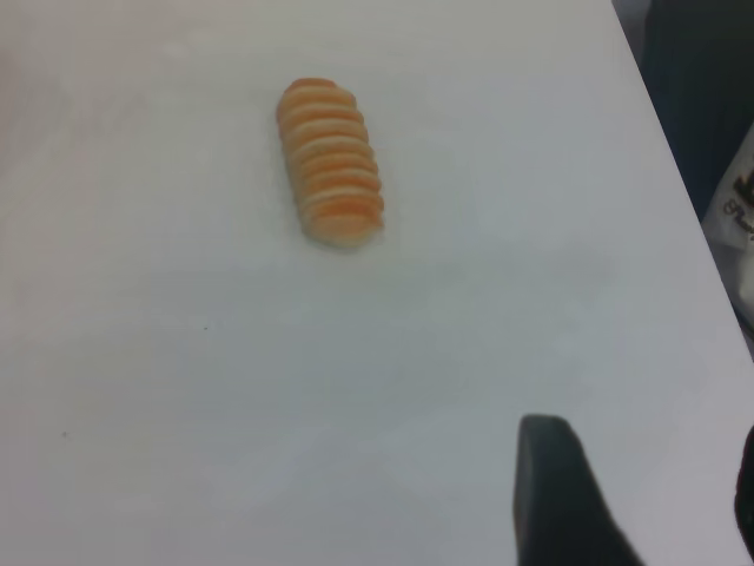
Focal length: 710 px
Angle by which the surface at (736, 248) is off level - 90°
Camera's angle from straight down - 31°
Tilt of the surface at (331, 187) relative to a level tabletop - 7°
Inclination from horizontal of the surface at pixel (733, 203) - 87°
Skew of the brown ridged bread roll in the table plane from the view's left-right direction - 77°
